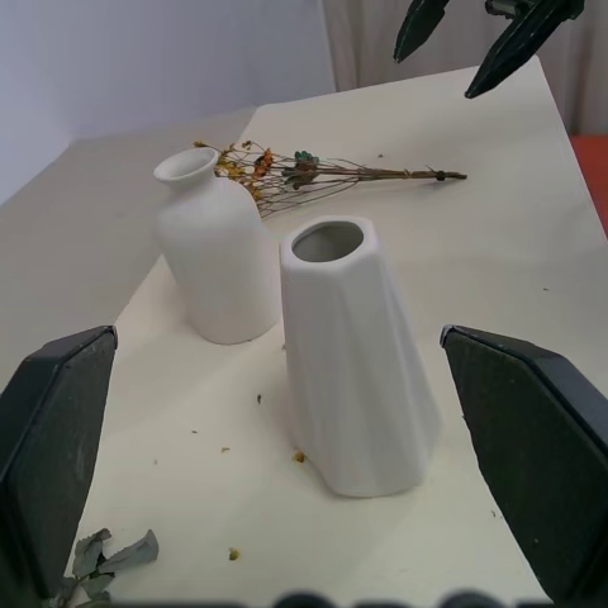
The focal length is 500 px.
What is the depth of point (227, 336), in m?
0.41
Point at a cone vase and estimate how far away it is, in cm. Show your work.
Position in the image: (351, 367)
Endpoints: (288, 380), (412, 337)
Apparent span = sqrt((412 - 288)**2 + (380 - 337)**2) = 131 px
Physical span ~ 6.3 cm
Depth = focal length * physical span / apparent span = 500 * 6.3 / 131 = 24.0 cm
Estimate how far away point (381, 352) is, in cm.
22.9
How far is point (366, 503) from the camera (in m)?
0.27
